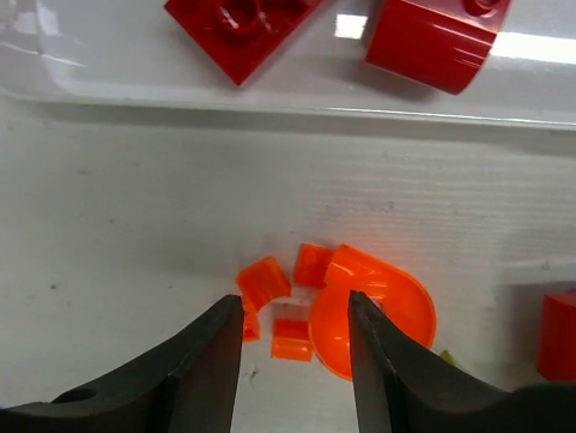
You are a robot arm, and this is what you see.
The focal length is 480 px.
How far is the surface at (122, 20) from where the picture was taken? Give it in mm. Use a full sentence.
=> Relative to the camera, the surface at (122, 20) sits at a depth of 167 mm.
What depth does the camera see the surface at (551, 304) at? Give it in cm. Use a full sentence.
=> The camera sees the surface at (551, 304) at a depth of 16.3 cm.
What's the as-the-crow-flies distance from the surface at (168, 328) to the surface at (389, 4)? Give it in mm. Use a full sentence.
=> The segment joining the surface at (168, 328) and the surface at (389, 4) has a length of 143 mm.
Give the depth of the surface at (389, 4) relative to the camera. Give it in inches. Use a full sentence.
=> In this image, the depth of the surface at (389, 4) is roughly 5.0 in.
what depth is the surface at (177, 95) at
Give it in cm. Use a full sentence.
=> The surface at (177, 95) appears at a camera distance of 17.2 cm.
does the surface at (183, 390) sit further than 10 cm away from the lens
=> no
